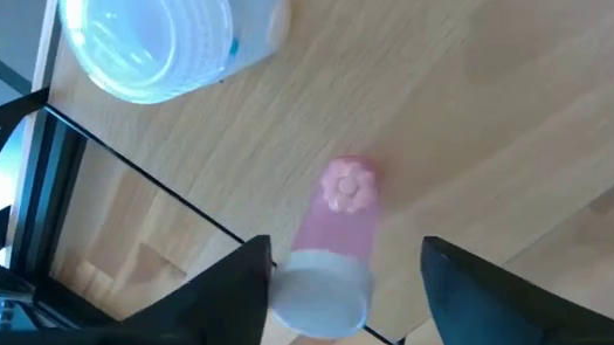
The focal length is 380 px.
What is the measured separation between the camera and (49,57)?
6.95 inches

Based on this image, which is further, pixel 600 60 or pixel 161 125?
pixel 161 125

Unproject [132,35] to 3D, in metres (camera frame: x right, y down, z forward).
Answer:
(-0.036, -0.028, 0.079)

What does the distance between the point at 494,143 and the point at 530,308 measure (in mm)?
91

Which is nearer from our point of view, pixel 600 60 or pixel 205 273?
pixel 205 273

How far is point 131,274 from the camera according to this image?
1.076 ft

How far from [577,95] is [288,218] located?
12.2 cm

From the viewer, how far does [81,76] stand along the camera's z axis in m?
0.17

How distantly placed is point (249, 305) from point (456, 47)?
0.11 metres

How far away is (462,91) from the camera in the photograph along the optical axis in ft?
0.45

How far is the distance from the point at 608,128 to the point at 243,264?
0.13 metres

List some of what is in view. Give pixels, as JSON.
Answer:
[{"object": "pink bottle", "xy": [333, 235]}]

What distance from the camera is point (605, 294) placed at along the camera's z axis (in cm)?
20.9

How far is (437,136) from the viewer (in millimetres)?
146

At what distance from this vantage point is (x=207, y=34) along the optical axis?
0.281 feet

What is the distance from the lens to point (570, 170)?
0.14 m

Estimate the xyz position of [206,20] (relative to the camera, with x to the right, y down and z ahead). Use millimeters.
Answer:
(-22, -34, 85)

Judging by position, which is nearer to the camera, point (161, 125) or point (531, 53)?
point (531, 53)
